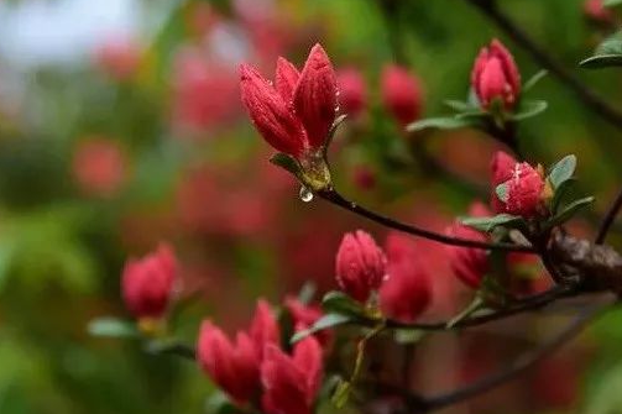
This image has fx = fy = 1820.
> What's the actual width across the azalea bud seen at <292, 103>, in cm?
Roughly 2.5 cm.
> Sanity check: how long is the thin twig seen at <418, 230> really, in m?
Roughly 0.054 m.
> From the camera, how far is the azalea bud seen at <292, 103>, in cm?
Roughly 43.7 cm.
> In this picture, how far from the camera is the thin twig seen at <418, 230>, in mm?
Roughly 442 mm.
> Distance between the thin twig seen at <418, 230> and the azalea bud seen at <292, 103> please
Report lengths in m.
Roughly 0.044 m.
